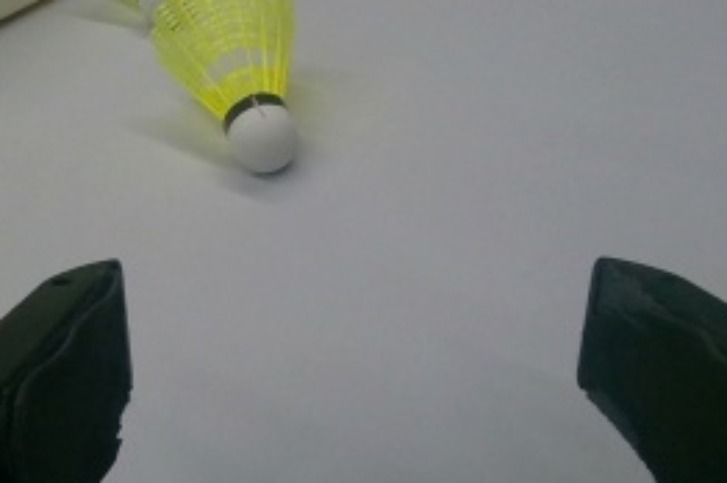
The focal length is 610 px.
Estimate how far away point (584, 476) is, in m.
0.143
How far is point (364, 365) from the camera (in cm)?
17.2
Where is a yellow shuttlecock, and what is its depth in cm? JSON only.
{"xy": [226, 12], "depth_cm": 24.1}
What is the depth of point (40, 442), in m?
0.068
